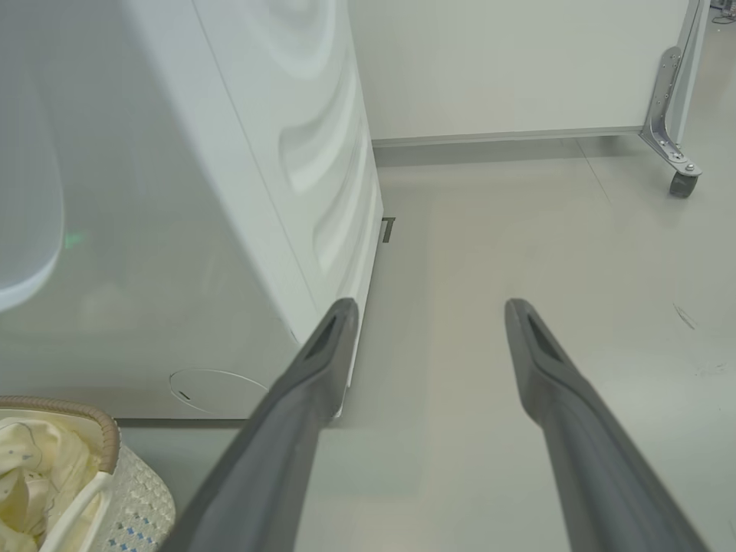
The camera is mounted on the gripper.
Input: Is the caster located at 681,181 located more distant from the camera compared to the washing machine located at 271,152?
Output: Yes.
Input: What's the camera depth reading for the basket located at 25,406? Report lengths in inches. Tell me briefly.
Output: Maybe 14.3 inches.
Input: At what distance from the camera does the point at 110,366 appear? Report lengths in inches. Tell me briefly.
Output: Somewhere near 14.7 inches.
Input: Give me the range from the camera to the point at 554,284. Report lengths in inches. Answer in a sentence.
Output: The point at 554,284 sits about 21.7 inches away.
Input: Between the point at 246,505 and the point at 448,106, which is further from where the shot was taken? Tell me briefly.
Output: Probably the point at 448,106.
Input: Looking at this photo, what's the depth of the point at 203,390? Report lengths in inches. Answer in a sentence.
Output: I'd say 15.4 inches.
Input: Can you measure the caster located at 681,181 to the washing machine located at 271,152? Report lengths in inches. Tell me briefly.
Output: Close to 29.9 inches.
